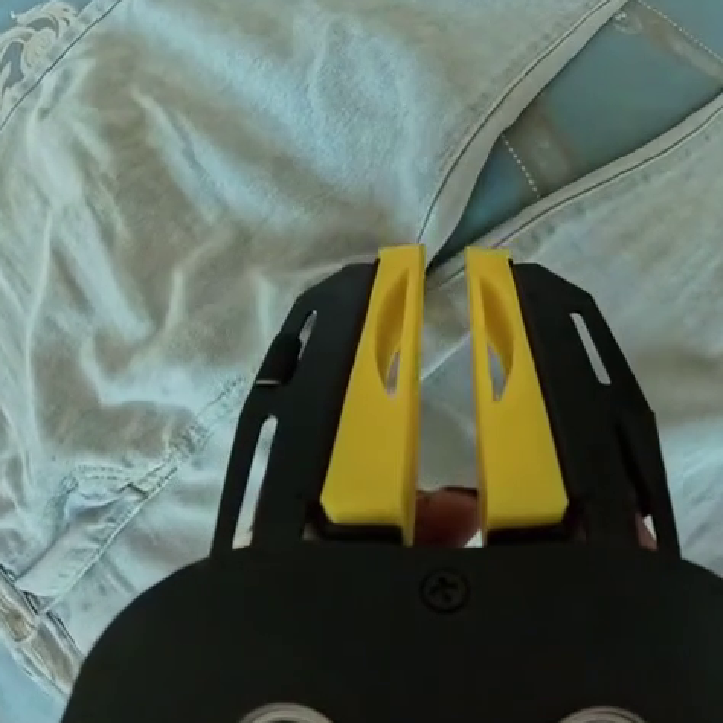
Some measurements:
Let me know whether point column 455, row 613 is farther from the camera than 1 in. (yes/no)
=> Yes.
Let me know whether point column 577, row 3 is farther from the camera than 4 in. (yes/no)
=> Yes.
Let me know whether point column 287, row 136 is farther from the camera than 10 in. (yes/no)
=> No.
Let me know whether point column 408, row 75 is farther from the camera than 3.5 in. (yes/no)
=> Yes.
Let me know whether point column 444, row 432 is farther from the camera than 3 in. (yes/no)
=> Yes.
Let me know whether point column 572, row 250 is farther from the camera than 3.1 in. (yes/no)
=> Yes.
